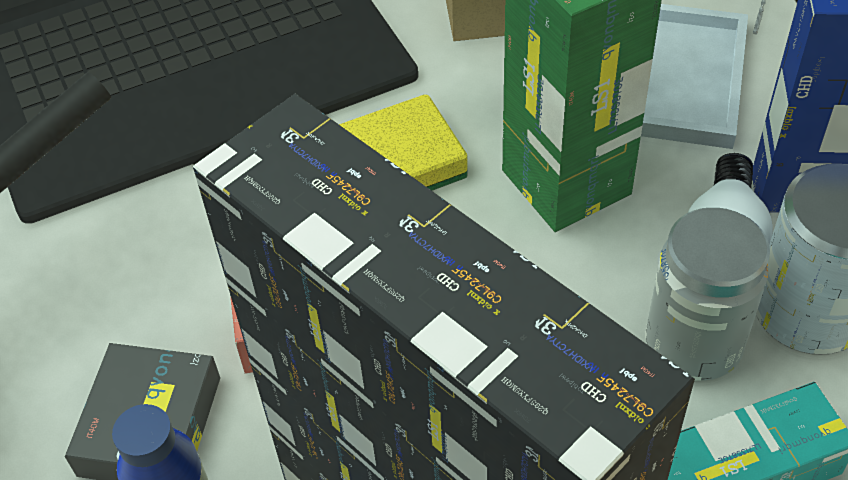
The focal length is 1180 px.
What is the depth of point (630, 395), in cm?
40.3
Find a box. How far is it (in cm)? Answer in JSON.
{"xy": [138, 384], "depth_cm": 73.7}
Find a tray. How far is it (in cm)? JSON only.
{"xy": [696, 76], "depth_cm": 91.9}
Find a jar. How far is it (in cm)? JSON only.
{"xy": [708, 291], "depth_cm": 67.8}
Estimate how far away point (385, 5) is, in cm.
99.0
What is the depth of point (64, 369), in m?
0.779
